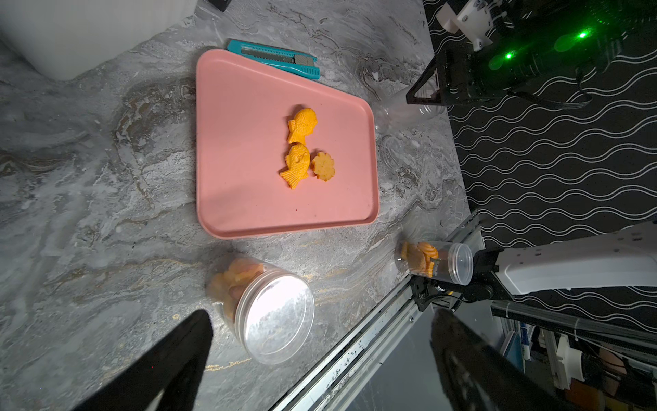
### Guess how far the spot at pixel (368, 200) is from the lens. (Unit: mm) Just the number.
429

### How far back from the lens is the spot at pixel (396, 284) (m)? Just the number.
0.464

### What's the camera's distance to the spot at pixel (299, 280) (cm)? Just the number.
19.3

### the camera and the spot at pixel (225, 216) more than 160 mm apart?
yes

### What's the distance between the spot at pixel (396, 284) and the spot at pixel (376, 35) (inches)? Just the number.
19.4

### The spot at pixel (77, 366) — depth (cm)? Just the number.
19.9

